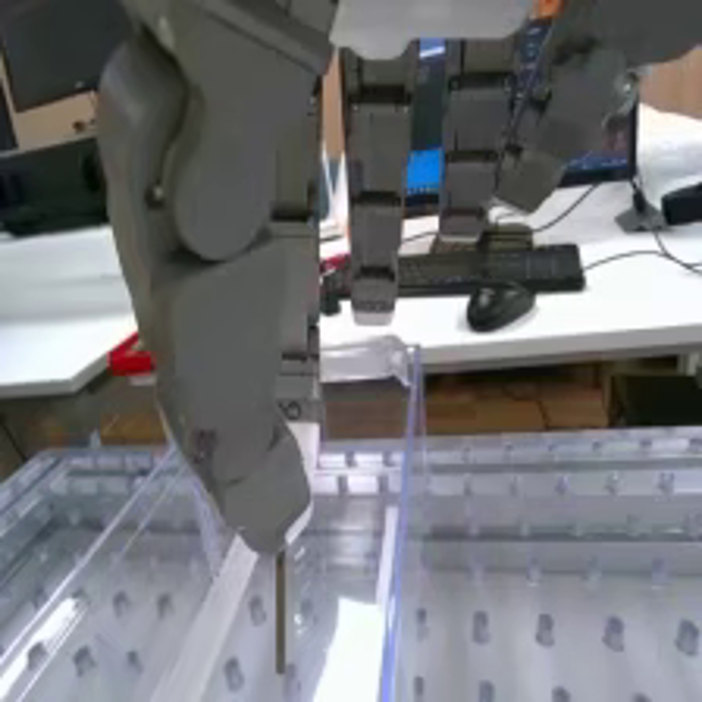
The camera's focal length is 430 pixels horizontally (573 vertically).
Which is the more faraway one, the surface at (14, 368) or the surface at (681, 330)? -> surface at (14, 368)
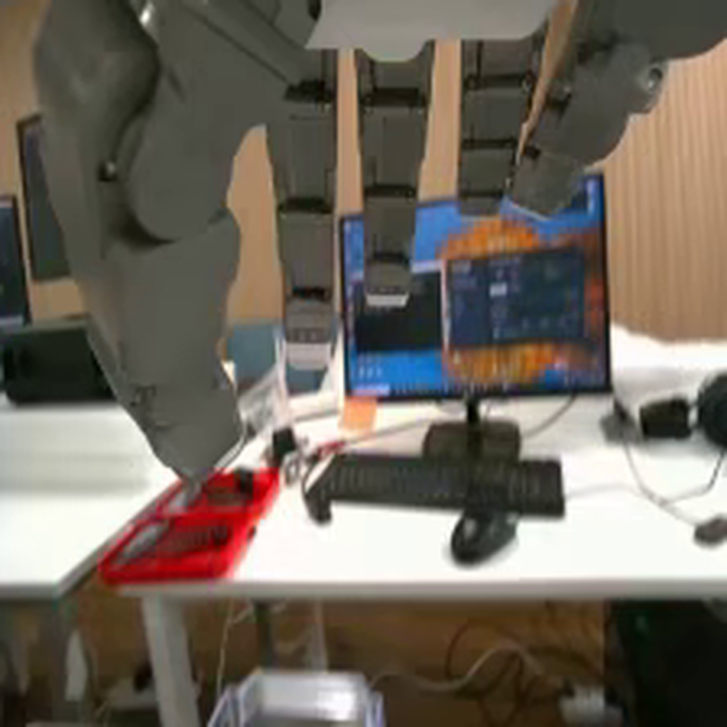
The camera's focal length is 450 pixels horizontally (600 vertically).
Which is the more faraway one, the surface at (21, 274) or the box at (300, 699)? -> surface at (21, 274)
